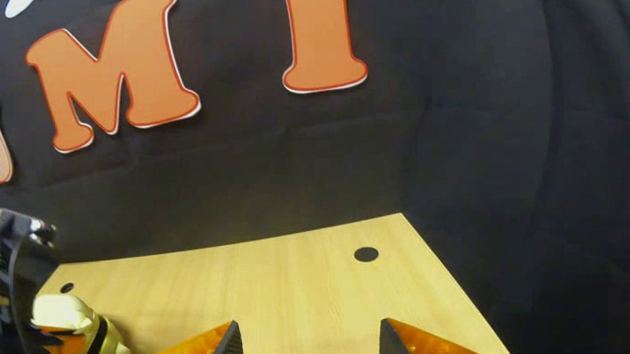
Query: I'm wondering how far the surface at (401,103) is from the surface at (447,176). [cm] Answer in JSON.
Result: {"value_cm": 23.9}
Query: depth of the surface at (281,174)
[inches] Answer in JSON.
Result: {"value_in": 24.8}
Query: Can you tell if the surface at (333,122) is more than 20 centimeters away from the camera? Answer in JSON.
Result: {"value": true}
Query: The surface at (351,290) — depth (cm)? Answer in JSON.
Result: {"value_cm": 52.8}
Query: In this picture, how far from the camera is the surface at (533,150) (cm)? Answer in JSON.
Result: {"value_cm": 51.2}
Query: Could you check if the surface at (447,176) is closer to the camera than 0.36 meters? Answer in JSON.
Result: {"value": false}
